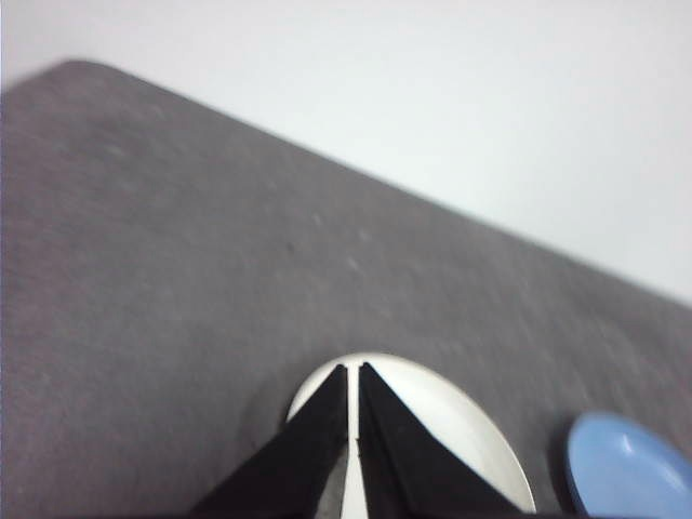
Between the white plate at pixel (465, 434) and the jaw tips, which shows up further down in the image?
In the image, the white plate at pixel (465, 434) appears further down.
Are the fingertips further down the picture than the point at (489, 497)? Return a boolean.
False.
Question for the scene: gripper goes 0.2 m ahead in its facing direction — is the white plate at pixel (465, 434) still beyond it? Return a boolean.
True
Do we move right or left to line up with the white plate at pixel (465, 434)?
Looks like right.
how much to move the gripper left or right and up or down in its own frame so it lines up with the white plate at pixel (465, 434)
Move 0.094 m to the right and 0.216 m down.
